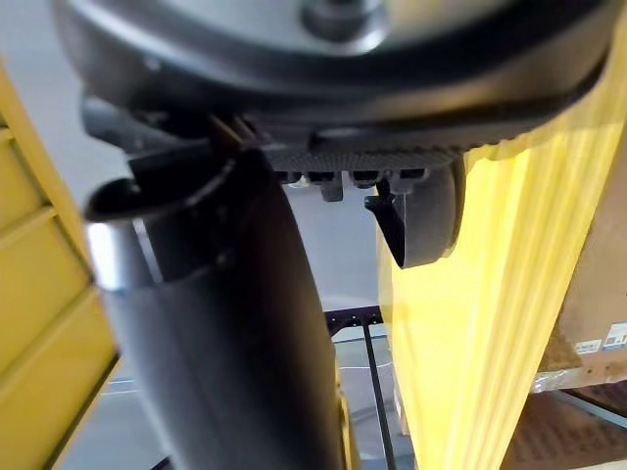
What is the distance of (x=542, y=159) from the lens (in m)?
0.108

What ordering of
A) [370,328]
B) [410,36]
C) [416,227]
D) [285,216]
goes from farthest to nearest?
1. [370,328]
2. [416,227]
3. [285,216]
4. [410,36]

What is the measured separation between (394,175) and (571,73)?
5.0cm

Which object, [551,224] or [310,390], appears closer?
[310,390]

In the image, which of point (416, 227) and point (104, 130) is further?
point (416, 227)

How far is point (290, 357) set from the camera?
65 millimetres

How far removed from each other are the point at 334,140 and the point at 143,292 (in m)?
0.049

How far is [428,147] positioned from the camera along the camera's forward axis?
2.93 inches

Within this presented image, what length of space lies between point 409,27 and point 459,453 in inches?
11.95

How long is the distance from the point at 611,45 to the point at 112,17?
10.6 centimetres

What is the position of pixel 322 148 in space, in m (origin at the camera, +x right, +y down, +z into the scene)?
(0.001, -0.022, 0.072)

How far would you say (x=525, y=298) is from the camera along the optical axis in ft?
0.472

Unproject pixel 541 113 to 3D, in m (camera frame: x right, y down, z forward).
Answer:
(0.051, -0.029, 0.068)

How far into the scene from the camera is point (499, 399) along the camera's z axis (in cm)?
19.4

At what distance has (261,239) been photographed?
58 mm

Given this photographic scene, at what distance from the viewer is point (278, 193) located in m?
0.070

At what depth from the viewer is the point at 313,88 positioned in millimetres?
54

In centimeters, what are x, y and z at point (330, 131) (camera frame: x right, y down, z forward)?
(0.2, -2.4, 6.4)

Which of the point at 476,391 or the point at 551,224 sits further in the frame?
the point at 476,391

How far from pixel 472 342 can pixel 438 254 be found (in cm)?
5.8

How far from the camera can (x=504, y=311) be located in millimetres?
150

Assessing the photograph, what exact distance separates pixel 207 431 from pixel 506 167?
138 mm

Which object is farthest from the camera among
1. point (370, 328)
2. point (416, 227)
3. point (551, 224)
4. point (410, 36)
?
point (370, 328)
